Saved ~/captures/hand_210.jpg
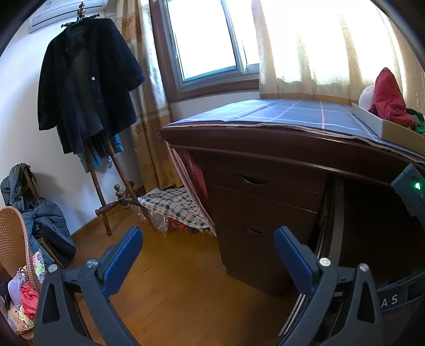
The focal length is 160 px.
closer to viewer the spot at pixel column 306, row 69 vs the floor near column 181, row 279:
spot at pixel column 306, row 69
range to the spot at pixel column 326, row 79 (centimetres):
46.4
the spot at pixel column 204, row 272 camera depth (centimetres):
75.7
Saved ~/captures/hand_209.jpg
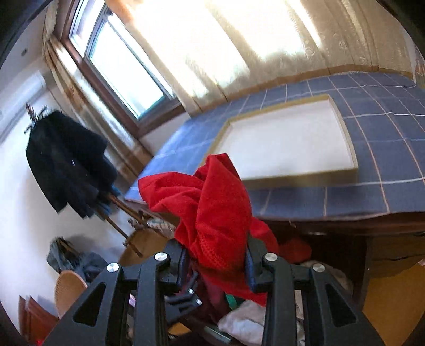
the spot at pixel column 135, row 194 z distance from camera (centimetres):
47.1
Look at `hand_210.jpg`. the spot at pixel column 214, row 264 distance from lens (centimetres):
79.2
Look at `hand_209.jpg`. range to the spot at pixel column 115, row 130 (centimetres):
122.9
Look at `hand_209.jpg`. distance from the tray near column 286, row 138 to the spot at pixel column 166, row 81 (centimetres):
73.5
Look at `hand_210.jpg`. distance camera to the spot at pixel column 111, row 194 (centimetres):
126.1
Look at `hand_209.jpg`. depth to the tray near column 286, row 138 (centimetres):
27.7
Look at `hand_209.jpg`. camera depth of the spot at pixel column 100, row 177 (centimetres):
103.1
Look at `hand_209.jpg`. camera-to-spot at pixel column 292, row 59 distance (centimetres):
41.6
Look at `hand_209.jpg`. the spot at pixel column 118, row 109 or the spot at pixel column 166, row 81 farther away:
spot at pixel column 118, row 109
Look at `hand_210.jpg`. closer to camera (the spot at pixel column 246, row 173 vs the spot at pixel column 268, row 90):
spot at pixel column 246, row 173
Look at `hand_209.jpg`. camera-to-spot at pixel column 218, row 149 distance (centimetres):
38.5
